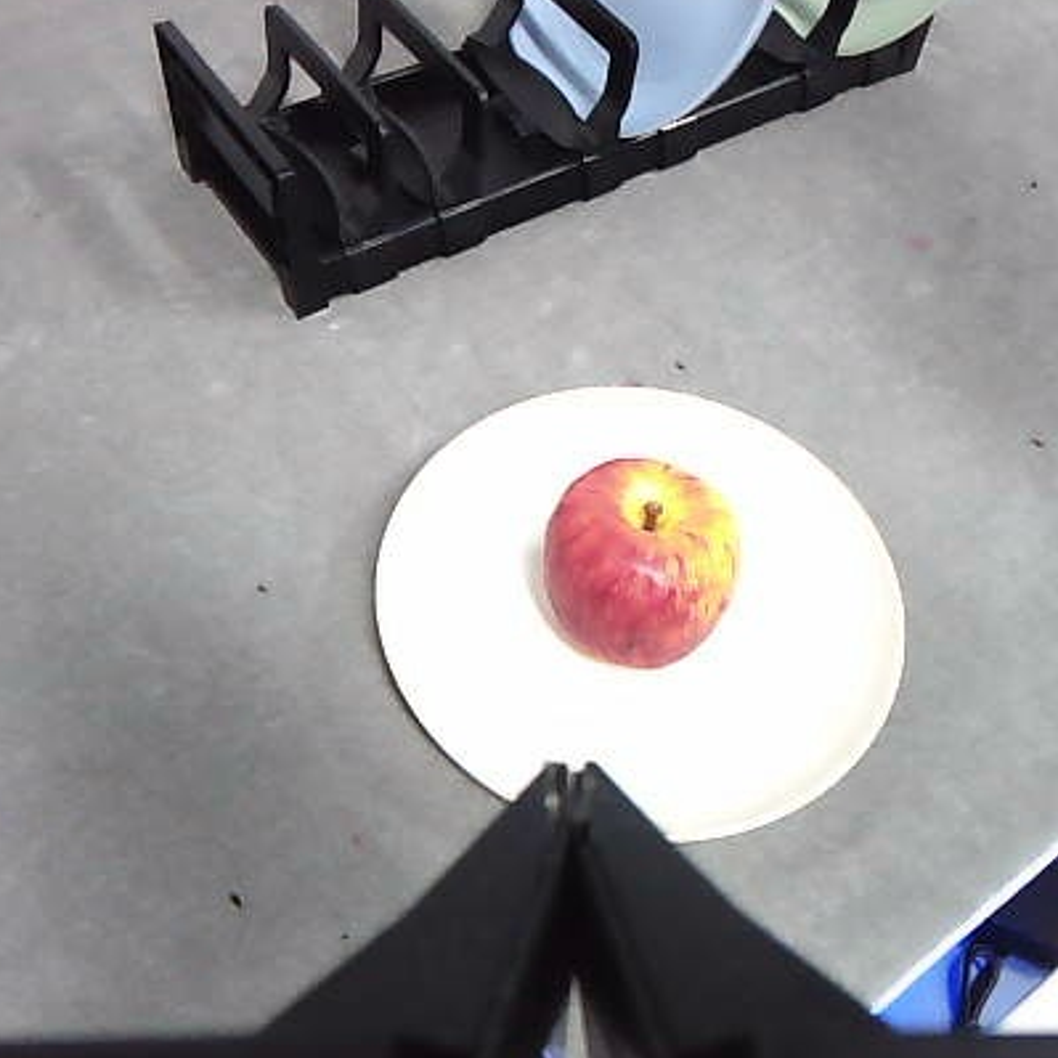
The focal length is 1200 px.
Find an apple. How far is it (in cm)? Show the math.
Pixel: (645, 566)
Edges: (641, 460), (641, 666)
Size in pixels = 666 - 460 = 206 px
Real size ≈ 8.0 cm
Distance from the camera = focal length * real size / size in pixels = 1200 * 8.0 / 206 = 46.6 cm
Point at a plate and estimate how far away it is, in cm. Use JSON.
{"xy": [791, 719], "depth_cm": 45.4}
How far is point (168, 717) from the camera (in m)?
0.439
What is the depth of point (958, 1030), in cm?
6.2
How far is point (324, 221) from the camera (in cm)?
53.7
